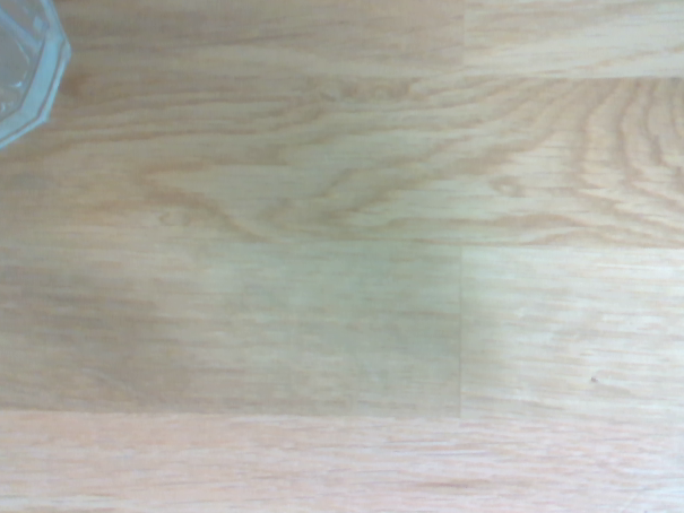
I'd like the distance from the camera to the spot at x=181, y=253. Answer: Roughly 20.7 cm from the viewpoint.
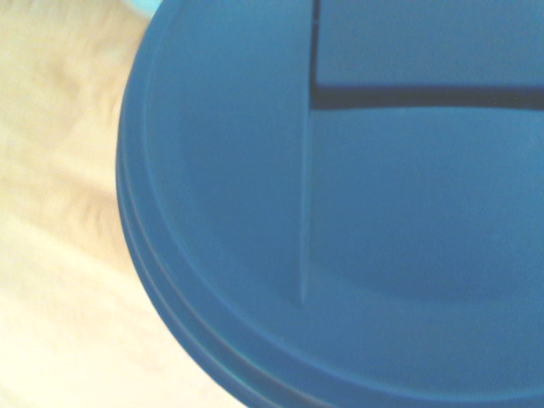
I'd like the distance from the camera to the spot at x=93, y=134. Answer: Roughly 40.6 cm from the viewpoint.
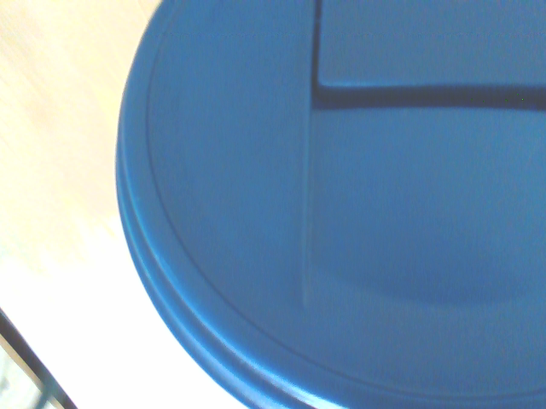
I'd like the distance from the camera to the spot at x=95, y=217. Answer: Roughly 40.2 cm from the viewpoint.
